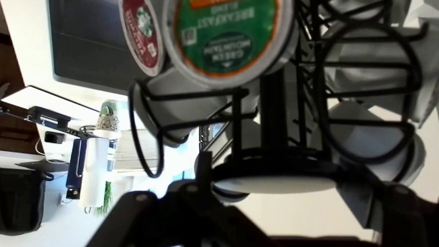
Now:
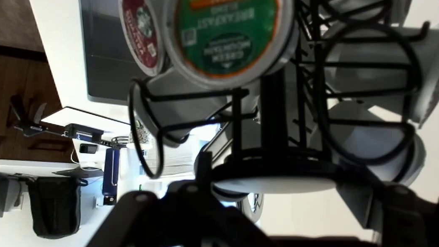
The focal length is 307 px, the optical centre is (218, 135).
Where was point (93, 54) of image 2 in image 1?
[63, 32]
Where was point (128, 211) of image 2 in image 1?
on the gripper
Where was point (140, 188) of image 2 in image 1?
[106, 182]
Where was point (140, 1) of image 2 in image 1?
moved
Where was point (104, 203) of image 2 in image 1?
[67, 196]
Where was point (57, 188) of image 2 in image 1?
[20, 181]
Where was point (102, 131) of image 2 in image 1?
[69, 118]
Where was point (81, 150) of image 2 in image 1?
[46, 139]
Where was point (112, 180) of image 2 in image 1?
[76, 171]
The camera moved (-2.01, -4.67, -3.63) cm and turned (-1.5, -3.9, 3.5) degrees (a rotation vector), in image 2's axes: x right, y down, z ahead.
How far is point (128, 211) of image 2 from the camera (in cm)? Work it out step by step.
In image 1: it moves with the camera, so can't triangulate
Estimated depth ≈ 10.4 cm
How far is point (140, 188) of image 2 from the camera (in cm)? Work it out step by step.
In image 1: (106, 182)
Lens distortion: small
With the camera's turn undone = (106, 182) rotated by (1.5, 3.9, -3.5) degrees = (132, 179)
Shift in y = 179 - 188 = -9 px, too small to triangulate
Estimated depth ≈ 133.9 cm
